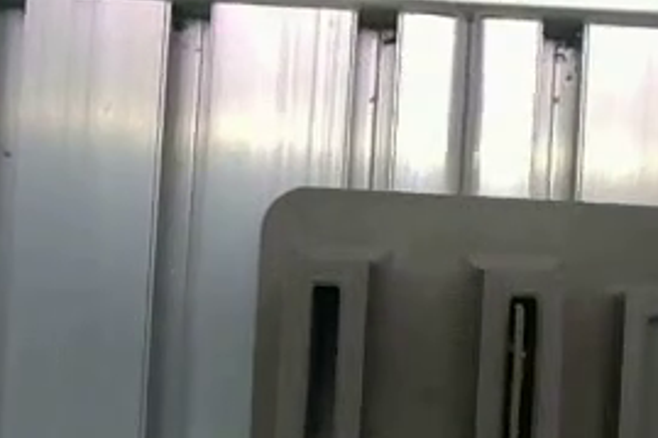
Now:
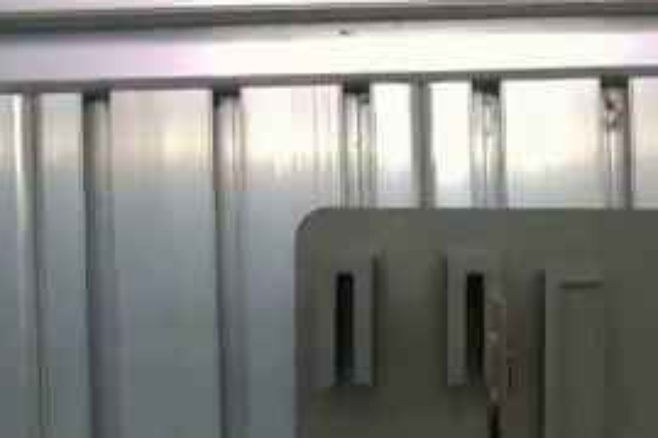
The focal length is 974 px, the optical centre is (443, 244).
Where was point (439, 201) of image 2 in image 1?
[481, 187]
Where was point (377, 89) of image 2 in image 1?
[408, 21]
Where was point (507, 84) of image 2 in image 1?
[593, 30]
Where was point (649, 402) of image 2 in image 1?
out of view
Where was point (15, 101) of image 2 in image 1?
out of view
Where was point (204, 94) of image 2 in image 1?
[160, 7]
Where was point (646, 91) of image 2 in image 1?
out of view
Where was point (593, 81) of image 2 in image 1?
out of view
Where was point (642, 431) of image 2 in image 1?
out of view
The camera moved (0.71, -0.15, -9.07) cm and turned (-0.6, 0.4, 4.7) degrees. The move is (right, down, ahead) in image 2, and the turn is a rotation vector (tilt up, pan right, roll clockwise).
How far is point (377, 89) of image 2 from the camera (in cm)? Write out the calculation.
In image 1: (408, 21)
Lens distortion: small
With the camera's turn undone = (408, 21) rotated by (0.6, -0.4, -4.7) degrees = (382, 14)
Disparity in y = 14 − 89 = -75 px
Pixels from centre = 14 − 244 = -230 px
Depth = (focal length × move down − pixels from centre × move ahead) ÷ disparity = (974 × (-0.15) − (-230) × (-9.07)) ÷ (-75) = (-146.1 − 2086.1) ÷ (-75) = -2232.2 ÷ (-75) = 29.8 cm
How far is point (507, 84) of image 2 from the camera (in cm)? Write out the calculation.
In image 1: (593, 30)
Lens distortion: small
With the camera's turn undone = (593, 30) rotated by (0.6, -0.4, -4.7) degrees = (568, 8)
Disparity in y = 8 − 84 = -76 px
Pixels from centre = 8 − 244 = -236 px
Depth = (focal length × move down − pixels from centre × move ahead) ÷ disparity = (974 × (-0.15) − (-236) × (-9.07)) ÷ (-76) = (-146.1 − 2140.52) ÷ (-76) = -2286.62 ÷ (-76) = 30.1 cm
